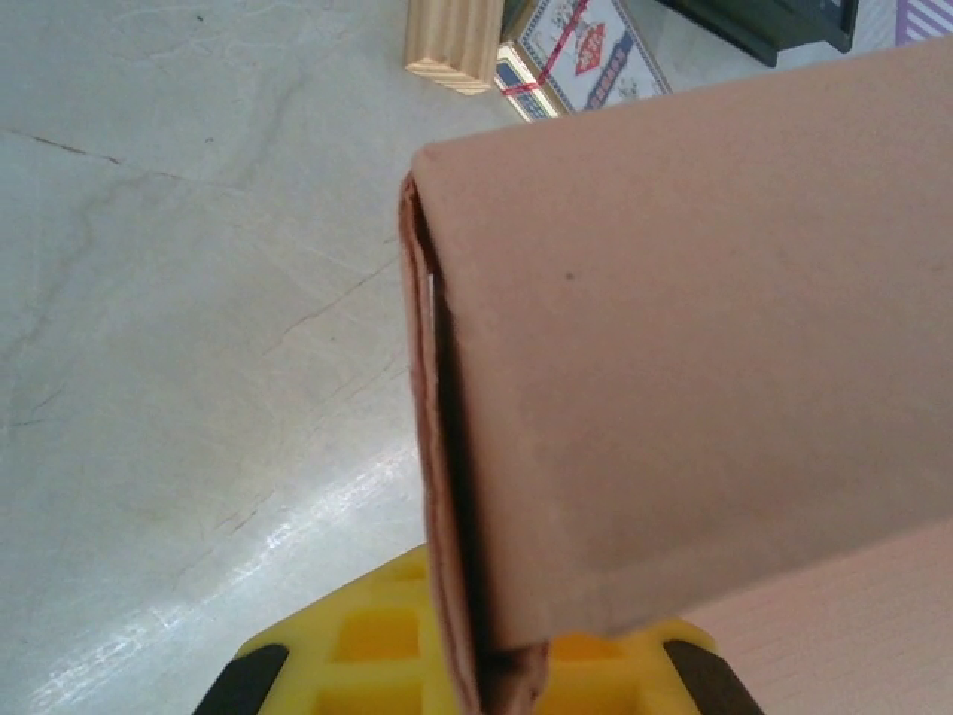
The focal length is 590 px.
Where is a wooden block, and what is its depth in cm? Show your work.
Location: (454, 37)
Edge pixels: (406, 40), (498, 48)
Span in the image = √((498 - 406)² + (48 - 40)²) = 92 px
Physical span ≈ 3.2 cm
Depth = focal length · physical span / span in the image = 590 · 3.2 / 92 = 20.5 cm
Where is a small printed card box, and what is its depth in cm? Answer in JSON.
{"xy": [581, 52], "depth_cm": 21.9}
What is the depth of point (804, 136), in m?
0.065
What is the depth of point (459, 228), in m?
0.060
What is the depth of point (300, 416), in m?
0.191
